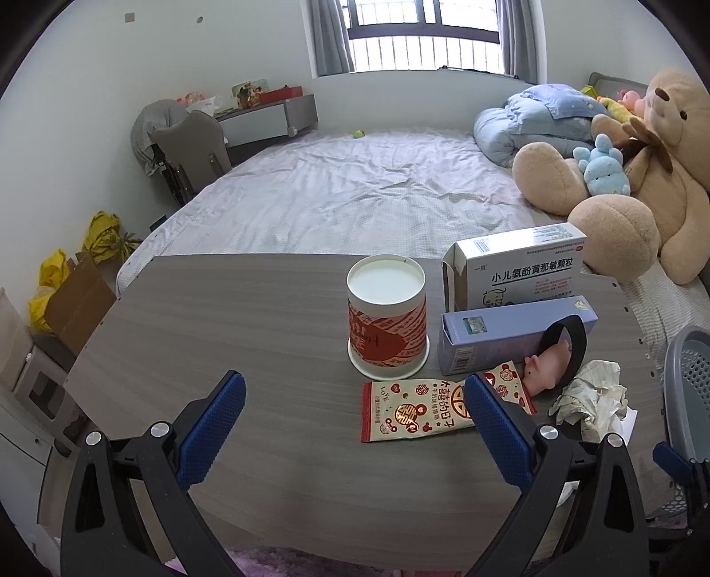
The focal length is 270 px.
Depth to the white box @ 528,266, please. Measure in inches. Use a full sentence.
The estimated depth of the white box @ 528,266 from the camera is 7.4 inches.
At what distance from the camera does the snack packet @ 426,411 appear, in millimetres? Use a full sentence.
The snack packet @ 426,411 has a depth from the camera of 177 millimetres.
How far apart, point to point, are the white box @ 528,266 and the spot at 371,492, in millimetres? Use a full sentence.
The distance from the white box @ 528,266 to the spot at 371,492 is 206 millimetres.
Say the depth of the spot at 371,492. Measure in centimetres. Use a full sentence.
From the lens, the spot at 371,492 is about 15.0 centimetres away.
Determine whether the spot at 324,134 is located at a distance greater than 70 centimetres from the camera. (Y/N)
Y.
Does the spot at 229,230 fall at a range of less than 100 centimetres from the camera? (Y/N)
Y.
